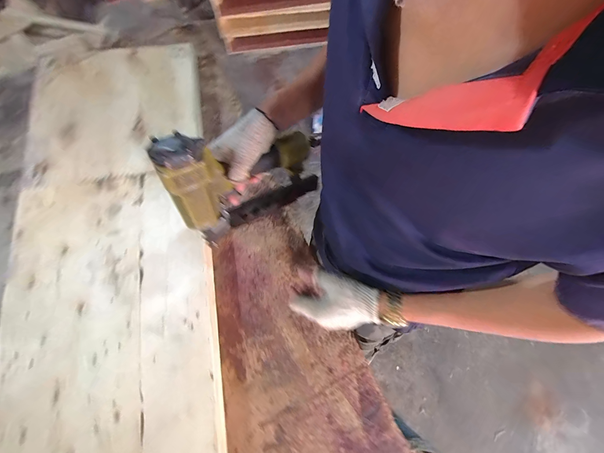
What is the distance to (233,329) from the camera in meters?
0.590

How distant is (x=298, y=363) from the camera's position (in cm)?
57.2

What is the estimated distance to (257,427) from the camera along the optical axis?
20.93 inches

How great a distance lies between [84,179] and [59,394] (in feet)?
1.465

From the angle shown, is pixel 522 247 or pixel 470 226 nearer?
pixel 522 247

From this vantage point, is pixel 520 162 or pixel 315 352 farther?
pixel 315 352

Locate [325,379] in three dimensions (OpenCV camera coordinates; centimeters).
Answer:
(5.1, 33.9, 56.6)

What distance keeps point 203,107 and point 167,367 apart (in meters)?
0.650

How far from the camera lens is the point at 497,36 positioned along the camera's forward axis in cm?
13.5

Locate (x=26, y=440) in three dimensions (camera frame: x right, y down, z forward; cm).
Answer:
(-48.5, 37.8, 45.1)

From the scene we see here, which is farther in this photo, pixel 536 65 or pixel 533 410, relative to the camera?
pixel 533 410

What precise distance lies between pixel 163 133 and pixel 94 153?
0.531 ft

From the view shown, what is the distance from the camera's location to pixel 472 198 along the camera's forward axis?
7.71 inches

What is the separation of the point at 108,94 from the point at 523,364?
191.3cm

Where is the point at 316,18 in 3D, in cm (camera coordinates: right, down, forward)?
(8.1, -114.0, 140.9)

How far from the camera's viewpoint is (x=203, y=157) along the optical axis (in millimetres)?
356

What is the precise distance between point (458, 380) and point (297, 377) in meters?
1.067

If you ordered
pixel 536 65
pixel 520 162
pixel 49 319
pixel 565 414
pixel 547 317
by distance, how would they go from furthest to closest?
pixel 565 414, pixel 49 319, pixel 547 317, pixel 520 162, pixel 536 65

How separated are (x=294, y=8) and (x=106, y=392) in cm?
175.3

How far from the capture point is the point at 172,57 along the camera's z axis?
0.680 m

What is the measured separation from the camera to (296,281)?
0.625 meters

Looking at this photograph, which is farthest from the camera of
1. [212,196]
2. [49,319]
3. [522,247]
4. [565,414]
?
[565,414]

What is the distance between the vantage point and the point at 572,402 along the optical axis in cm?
116.6
